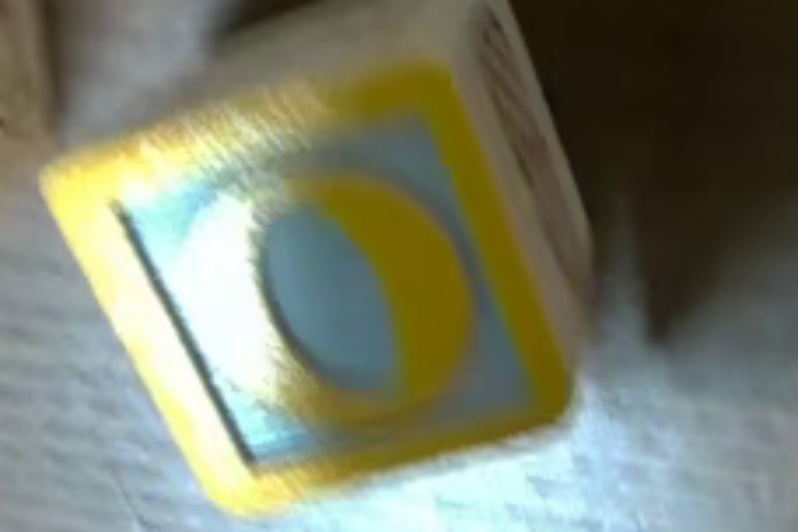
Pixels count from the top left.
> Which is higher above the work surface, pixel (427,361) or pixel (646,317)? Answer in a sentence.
The one that's higher is pixel (427,361).
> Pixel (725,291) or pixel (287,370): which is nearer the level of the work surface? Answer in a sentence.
Of pixel (725,291) and pixel (287,370), pixel (725,291) is lower.
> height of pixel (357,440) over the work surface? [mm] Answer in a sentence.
Relative to the work surface, the height of pixel (357,440) is 30 millimetres.
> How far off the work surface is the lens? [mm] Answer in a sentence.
The lens's height over the work surface is 99 millimetres.
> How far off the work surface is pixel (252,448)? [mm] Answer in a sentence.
Measured up from the work surface, pixel (252,448) is at 30 millimetres.
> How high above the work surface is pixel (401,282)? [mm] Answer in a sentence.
Pixel (401,282) is 30 millimetres above the work surface.
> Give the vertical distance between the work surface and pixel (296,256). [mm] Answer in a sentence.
Measured up from the work surface, pixel (296,256) is at 30 millimetres.
